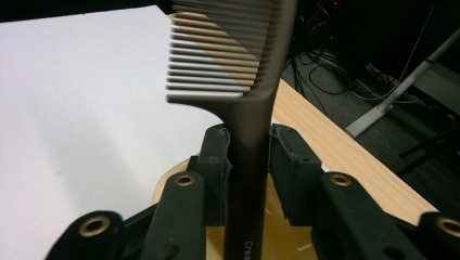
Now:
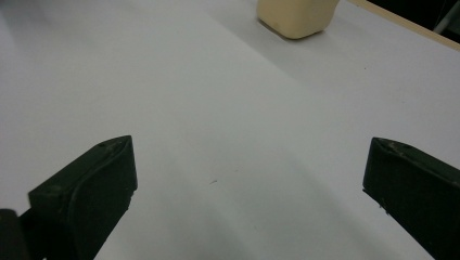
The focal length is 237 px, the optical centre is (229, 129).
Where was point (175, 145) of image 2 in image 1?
out of view
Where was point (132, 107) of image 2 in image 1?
out of view
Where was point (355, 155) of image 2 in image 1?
out of view
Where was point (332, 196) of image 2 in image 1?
out of view
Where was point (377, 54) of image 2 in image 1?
out of view
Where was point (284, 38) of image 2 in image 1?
out of view
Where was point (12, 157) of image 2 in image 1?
out of view
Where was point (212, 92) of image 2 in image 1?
out of view
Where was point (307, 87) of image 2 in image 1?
out of view
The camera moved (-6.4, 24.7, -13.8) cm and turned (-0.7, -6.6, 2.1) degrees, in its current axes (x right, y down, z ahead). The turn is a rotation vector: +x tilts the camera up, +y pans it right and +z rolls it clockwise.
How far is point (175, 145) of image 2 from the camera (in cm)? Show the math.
In image 1: out of view, so can't triangulate
Depth ≈ 18.8 cm
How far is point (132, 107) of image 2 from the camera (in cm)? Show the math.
In image 1: out of view, so can't triangulate
Depth ≈ 20.8 cm
